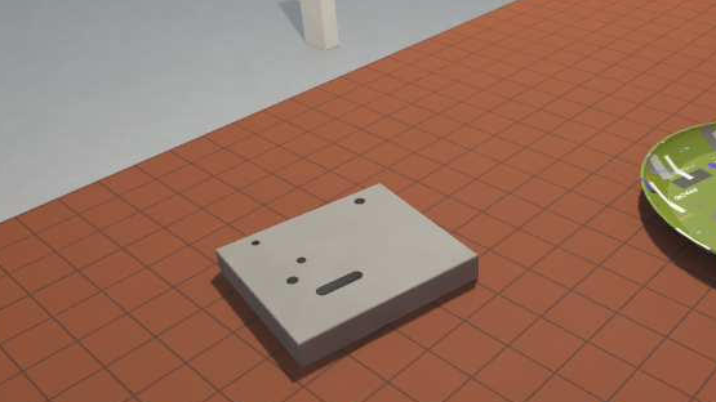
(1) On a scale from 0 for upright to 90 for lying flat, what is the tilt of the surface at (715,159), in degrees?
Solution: 90 degrees
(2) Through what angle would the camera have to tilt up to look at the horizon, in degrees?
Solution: 33 degrees
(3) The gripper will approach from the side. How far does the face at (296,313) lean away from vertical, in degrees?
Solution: 90 degrees
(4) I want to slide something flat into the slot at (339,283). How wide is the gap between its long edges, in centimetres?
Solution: 0.6 cm
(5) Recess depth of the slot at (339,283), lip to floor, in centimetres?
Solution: 0.4 cm
